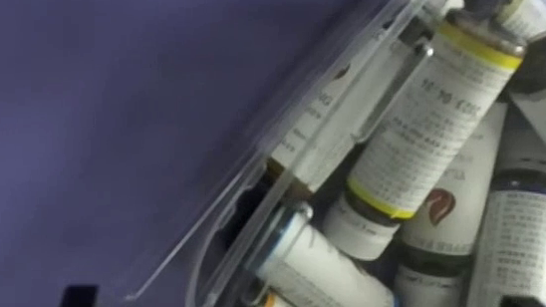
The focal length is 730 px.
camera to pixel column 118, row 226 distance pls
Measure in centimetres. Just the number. 23.5
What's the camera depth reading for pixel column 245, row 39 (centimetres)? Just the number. 23.8
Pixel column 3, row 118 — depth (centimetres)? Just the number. 21.8
